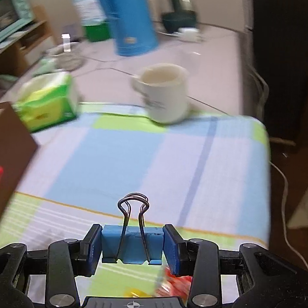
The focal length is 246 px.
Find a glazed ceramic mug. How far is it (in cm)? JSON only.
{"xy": [165, 98], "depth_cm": 37.4}
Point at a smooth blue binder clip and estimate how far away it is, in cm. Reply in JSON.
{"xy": [132, 244], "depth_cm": 12.5}
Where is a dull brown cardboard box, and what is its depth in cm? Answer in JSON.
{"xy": [3, 155], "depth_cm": 37.5}
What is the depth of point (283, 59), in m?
0.768
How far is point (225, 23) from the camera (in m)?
0.982
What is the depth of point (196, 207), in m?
0.311
